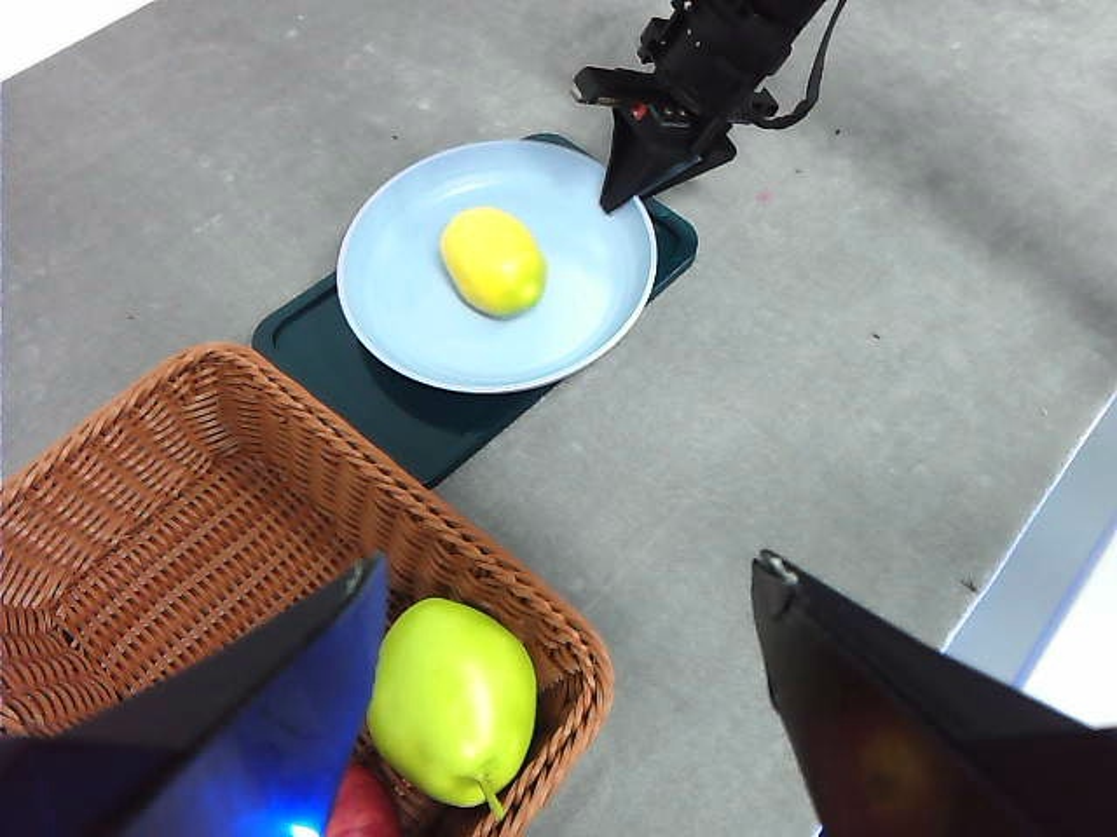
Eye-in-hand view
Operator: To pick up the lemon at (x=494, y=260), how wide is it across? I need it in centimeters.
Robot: 5.5 cm
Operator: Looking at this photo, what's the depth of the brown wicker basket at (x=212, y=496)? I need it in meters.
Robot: 0.442 m
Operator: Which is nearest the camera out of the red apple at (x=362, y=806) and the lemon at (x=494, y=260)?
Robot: The red apple
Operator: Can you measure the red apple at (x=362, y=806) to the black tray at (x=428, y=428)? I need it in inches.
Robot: 8.4 in
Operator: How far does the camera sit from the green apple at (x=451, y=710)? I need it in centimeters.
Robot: 31.0 cm
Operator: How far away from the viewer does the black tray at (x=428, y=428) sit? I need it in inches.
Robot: 18.4 in
